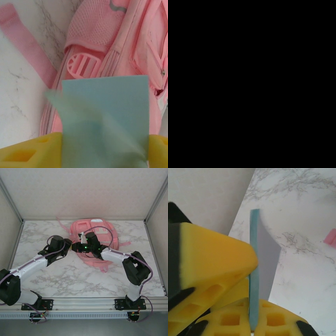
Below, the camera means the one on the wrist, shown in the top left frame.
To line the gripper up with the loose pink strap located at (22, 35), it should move one hundred two millimetres left and forty-five millimetres up.
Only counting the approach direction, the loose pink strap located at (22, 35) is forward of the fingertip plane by one hundred twenty-four millimetres.
